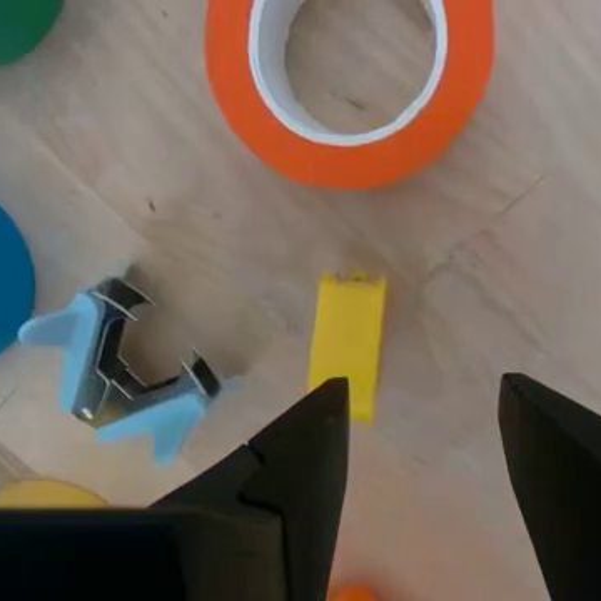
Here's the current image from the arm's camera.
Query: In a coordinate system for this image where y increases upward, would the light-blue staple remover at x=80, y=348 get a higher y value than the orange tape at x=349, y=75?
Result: No
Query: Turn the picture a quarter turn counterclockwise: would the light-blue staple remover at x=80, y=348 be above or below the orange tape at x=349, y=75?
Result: Below
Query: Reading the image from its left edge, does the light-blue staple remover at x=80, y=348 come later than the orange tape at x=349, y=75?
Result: No
